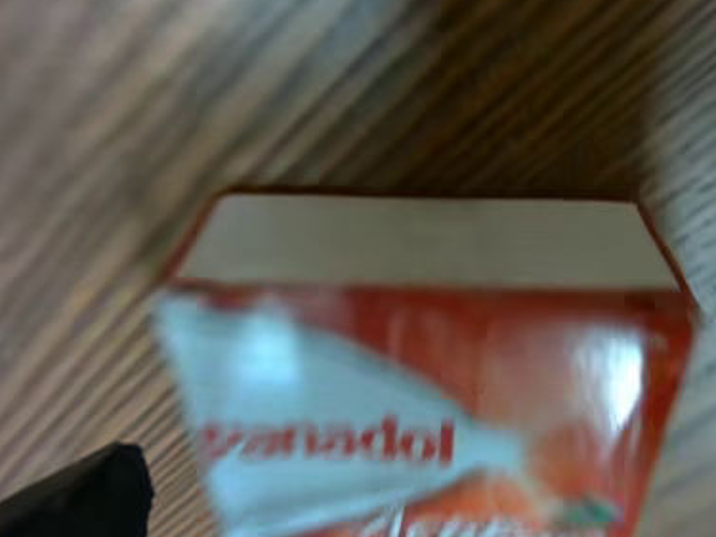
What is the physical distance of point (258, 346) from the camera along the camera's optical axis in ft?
0.306

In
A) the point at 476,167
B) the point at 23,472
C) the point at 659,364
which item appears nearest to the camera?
the point at 659,364

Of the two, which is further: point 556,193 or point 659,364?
point 556,193

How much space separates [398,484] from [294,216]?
4.8cm

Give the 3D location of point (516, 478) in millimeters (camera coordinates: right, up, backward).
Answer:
(26, -35, -100)

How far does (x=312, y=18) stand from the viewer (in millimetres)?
97

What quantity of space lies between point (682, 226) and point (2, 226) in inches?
4.96

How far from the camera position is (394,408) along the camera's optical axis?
3.80 inches

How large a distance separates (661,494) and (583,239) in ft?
0.255

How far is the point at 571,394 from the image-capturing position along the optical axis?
0.090 metres

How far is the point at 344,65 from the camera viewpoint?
0.100 m

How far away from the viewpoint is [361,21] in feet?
0.315

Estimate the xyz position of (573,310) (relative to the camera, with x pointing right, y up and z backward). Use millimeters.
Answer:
(30, -6, -84)

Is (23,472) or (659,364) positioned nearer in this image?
(659,364)

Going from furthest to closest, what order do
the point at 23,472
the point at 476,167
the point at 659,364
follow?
the point at 23,472
the point at 476,167
the point at 659,364

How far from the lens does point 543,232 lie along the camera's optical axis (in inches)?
3.84

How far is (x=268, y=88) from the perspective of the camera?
0.104 m

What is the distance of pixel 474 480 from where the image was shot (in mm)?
102

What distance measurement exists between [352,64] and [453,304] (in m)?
0.042

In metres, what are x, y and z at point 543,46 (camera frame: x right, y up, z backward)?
(0.029, 0.035, -0.093)

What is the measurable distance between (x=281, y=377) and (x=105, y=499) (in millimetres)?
28

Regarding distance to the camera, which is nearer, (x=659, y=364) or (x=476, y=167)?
(x=659, y=364)

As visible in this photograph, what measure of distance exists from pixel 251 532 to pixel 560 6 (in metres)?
0.102
